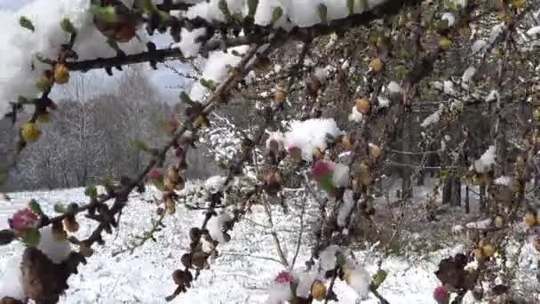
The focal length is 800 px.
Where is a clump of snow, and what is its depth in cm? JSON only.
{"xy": [311, 135], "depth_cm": 61.1}
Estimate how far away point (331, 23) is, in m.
0.533
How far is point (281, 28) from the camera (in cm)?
51.4
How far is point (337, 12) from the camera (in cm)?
53.5
